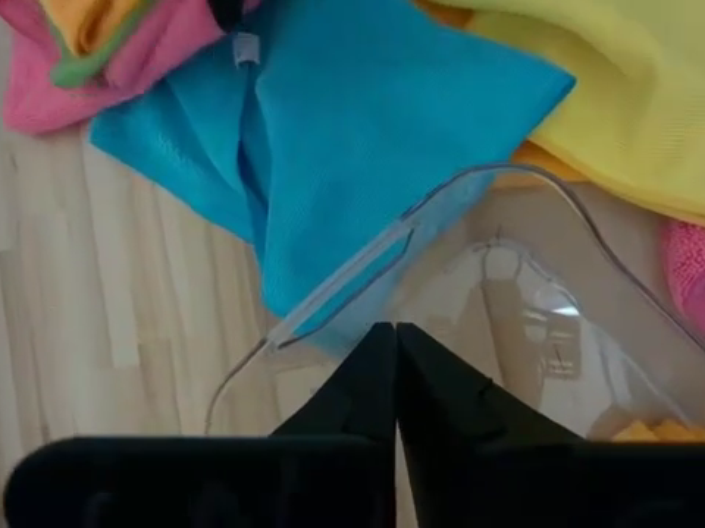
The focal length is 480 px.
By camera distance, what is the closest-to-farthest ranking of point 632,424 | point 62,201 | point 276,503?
point 276,503 < point 632,424 < point 62,201

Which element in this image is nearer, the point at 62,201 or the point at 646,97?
the point at 646,97

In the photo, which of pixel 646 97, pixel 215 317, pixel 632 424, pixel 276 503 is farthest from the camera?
pixel 215 317

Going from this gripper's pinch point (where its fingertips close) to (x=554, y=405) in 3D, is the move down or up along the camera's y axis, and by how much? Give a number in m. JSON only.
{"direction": "down", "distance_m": 0.055}

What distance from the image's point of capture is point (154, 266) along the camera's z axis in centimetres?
32.4

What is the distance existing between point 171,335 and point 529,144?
0.249 m

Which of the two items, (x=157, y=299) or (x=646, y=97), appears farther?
(x=157, y=299)

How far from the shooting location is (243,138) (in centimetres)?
29.2

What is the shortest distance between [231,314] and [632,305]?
23.1 cm

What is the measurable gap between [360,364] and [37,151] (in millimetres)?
382

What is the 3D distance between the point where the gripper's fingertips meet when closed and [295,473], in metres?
0.077

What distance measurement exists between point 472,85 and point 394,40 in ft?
0.187

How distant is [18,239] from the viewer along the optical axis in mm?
359

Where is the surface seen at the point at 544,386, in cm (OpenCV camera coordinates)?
(10.2, 6.5, 25.0)

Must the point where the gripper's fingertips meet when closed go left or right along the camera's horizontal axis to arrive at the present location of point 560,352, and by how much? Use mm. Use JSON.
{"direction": "right", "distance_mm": 98}

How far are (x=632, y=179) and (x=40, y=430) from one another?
407 millimetres

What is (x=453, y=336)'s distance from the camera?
10.44 inches

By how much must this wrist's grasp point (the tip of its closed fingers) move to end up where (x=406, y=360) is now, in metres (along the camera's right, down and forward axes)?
(-0.002, -0.003, -0.023)

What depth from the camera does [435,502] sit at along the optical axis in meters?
0.074

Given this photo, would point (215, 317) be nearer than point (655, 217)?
No

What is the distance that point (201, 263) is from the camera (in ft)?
1.031

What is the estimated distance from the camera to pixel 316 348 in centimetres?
28.7

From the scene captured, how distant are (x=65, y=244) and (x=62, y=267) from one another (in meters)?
0.017

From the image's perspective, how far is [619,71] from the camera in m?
0.210

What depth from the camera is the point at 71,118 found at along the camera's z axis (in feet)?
1.115

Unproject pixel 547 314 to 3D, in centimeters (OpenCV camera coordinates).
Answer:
(10.4, 2.7, 25.2)

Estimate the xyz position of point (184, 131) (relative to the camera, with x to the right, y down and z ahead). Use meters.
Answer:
(-0.110, -0.087, 0.313)
